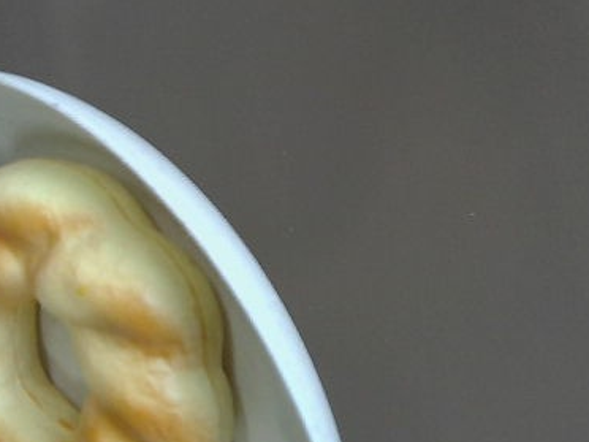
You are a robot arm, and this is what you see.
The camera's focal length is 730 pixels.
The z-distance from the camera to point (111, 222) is 0.176 m.
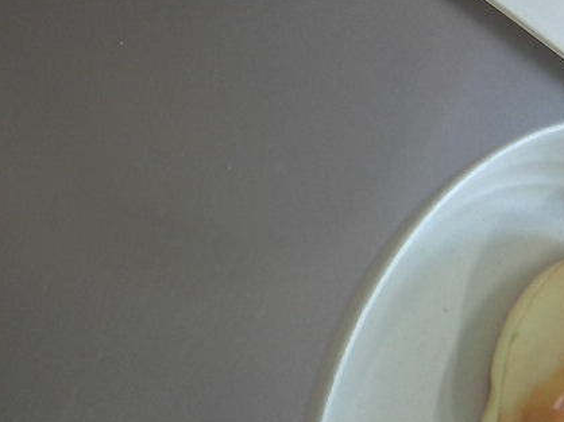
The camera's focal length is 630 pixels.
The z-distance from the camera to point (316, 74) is 0.329 m.
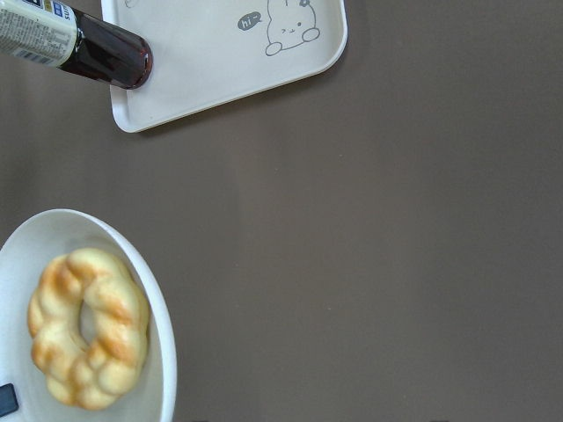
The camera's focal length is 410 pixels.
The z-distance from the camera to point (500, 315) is 0.314 m.
